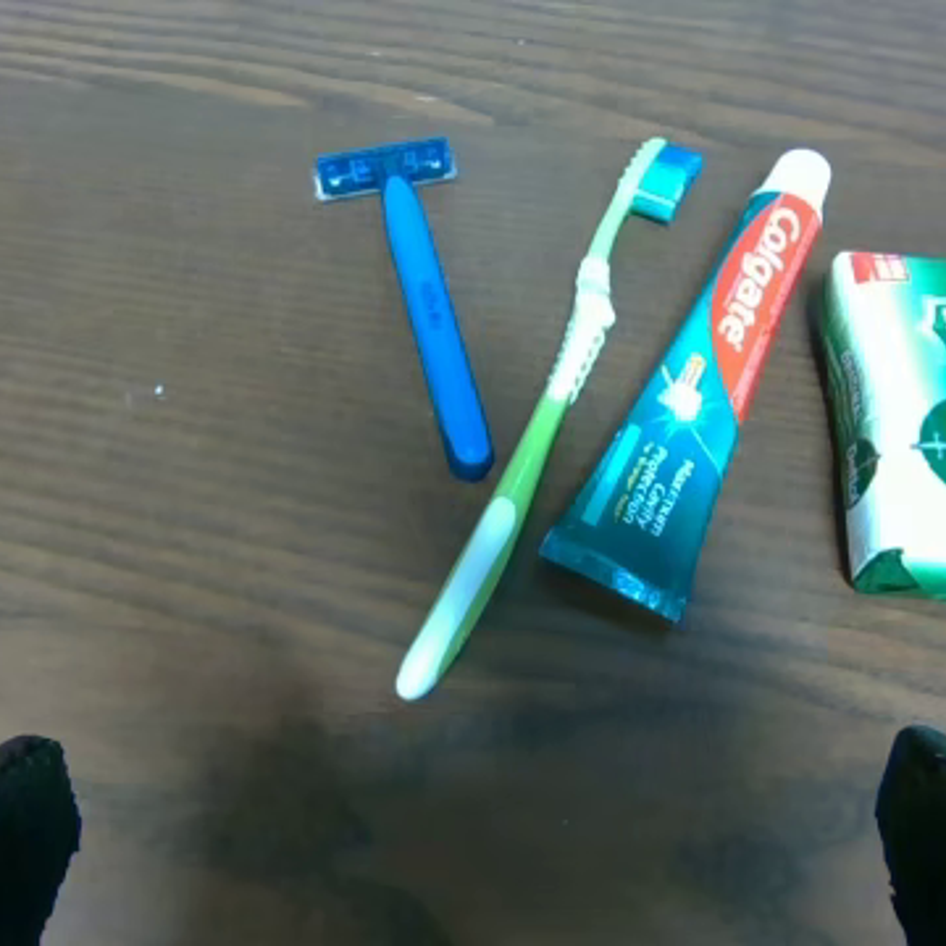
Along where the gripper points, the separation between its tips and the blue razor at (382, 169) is 0.197 m.
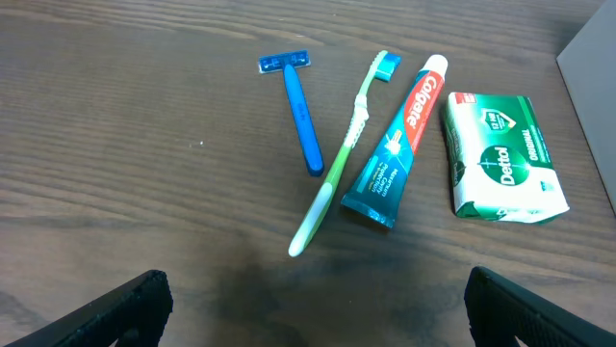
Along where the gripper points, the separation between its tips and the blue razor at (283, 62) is 0.197 m.
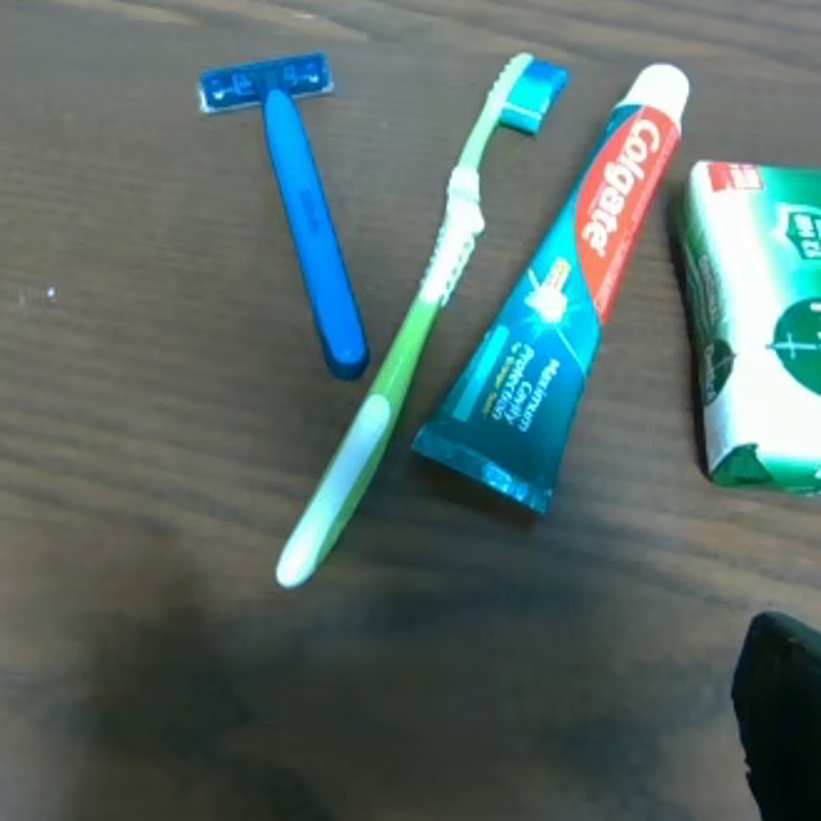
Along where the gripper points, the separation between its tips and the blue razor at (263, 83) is 0.197 m.
